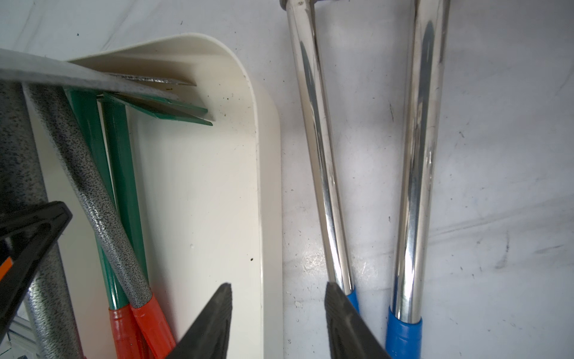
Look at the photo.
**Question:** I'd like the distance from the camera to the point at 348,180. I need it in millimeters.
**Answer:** about 186 millimeters

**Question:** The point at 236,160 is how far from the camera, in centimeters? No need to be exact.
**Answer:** about 21 centimeters

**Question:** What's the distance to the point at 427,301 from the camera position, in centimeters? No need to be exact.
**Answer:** about 18 centimeters

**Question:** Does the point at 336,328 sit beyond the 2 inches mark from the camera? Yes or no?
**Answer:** yes

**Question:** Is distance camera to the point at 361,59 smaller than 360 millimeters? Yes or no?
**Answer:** yes

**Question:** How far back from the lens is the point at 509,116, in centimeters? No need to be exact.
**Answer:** about 14 centimeters

